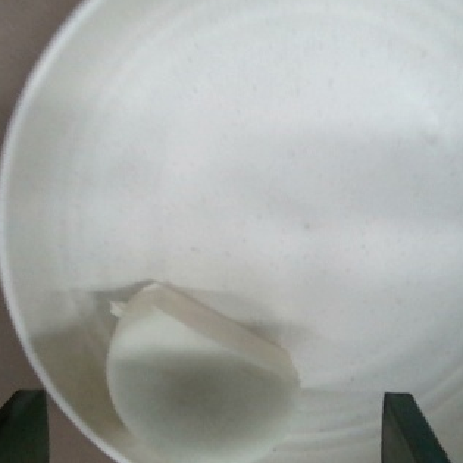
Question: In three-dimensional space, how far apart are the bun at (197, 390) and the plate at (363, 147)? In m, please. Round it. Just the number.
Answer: 0.10

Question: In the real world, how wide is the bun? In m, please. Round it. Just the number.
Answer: 0.07

